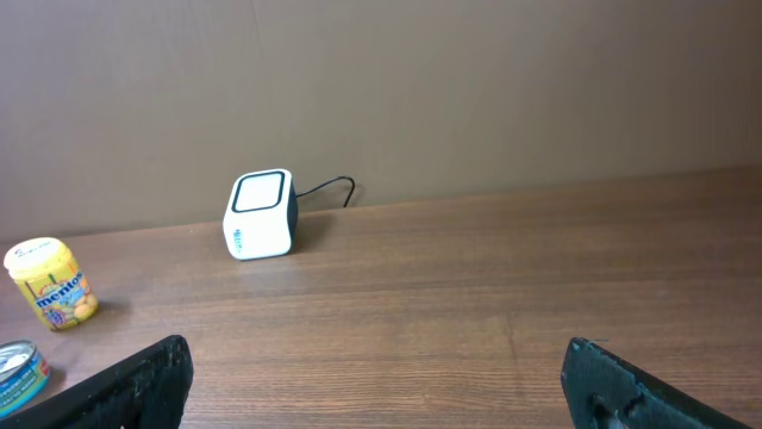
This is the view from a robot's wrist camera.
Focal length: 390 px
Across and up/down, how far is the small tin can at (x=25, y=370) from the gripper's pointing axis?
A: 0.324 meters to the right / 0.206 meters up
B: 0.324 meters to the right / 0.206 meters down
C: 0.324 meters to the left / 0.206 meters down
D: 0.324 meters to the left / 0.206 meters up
C
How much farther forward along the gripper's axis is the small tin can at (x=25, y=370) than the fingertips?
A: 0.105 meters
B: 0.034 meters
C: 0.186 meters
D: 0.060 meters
C
